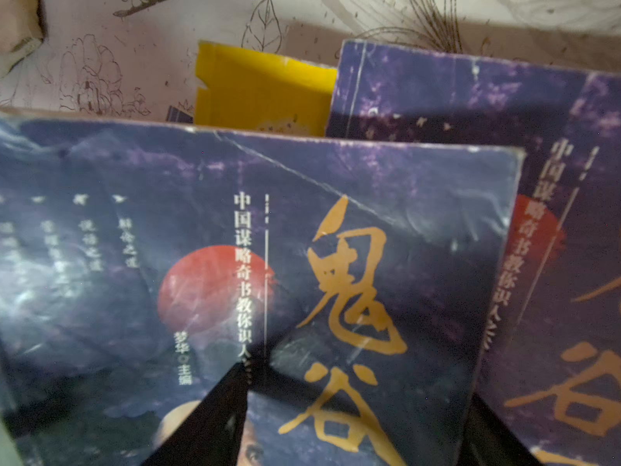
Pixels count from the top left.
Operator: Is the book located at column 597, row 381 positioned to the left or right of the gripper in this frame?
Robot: Right.
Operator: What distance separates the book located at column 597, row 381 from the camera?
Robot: 8.2 cm.
